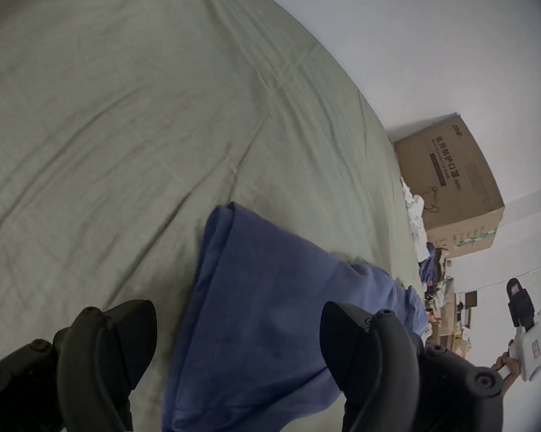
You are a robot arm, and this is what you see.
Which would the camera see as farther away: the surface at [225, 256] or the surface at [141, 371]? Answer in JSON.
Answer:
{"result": "surface at [225, 256]"}
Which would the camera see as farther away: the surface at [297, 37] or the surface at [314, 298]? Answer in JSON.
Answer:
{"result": "surface at [297, 37]"}
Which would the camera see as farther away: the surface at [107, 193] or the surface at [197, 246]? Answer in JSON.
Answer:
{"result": "surface at [197, 246]"}
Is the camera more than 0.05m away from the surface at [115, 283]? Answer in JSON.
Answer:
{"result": true}
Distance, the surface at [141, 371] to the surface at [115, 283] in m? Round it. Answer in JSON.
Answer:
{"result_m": 0.05}
